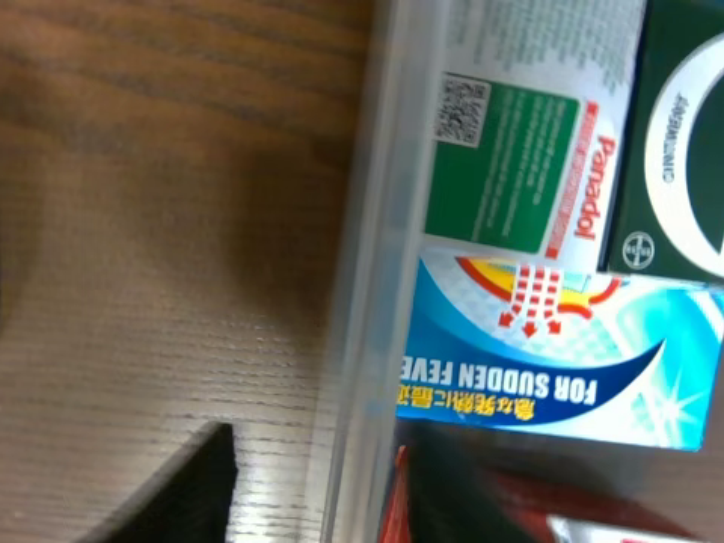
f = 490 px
whats the distance to the green Zam-Buk box seen at column 702, row 220 from the gripper fingers
(A) 17.3 centimeters
(B) 10.0 centimeters
(B) 10.0 centimeters
